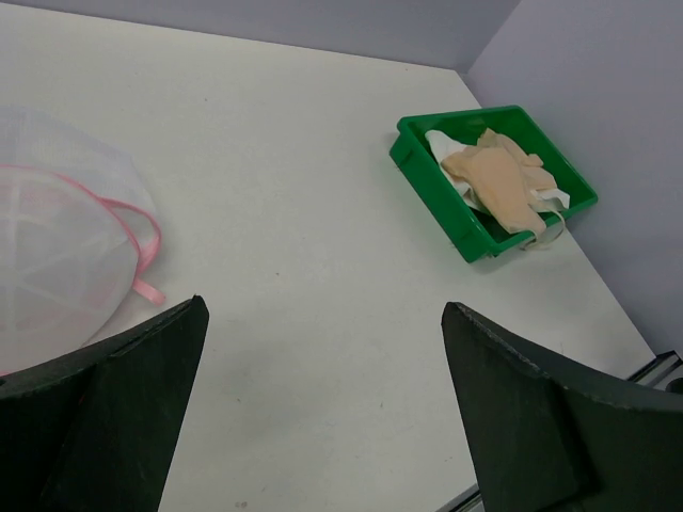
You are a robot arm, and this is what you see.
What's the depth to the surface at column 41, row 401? It's 6.9 cm away.
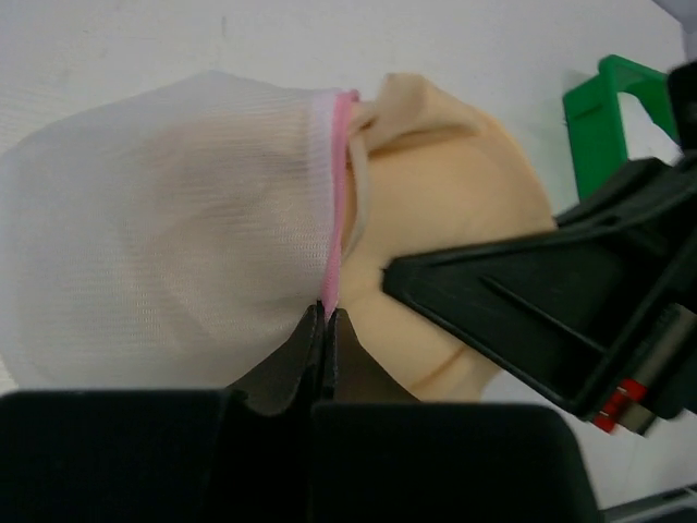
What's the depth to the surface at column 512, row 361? It's 15.8 cm away.
